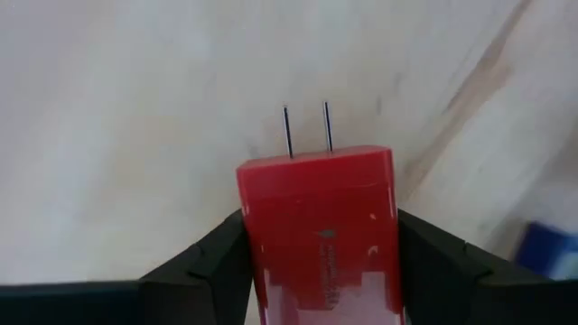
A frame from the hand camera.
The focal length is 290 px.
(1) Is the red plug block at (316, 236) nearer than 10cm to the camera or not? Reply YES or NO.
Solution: YES
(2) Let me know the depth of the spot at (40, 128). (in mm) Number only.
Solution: 128
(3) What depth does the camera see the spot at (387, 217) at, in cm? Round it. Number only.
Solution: 8
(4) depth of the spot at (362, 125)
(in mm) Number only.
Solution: 125
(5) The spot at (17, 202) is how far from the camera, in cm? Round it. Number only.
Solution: 13
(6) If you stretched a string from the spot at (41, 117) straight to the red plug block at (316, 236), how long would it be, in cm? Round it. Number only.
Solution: 13
